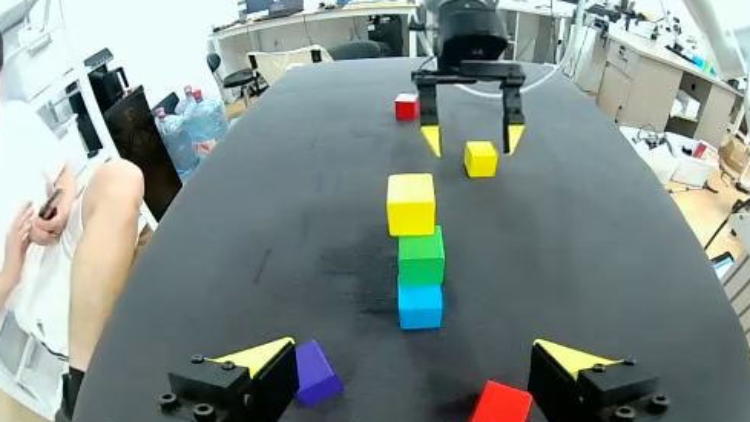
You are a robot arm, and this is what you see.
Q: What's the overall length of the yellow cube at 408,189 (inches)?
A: Around 1.7 inches, longest side.
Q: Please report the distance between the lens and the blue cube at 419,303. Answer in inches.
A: About 8.5 inches.
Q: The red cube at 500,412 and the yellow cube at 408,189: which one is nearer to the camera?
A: The red cube.
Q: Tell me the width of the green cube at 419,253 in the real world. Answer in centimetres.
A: 2.9 centimetres, roughly.
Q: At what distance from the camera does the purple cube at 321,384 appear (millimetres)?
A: 182 millimetres, roughly.
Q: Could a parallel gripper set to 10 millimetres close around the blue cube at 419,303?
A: No.
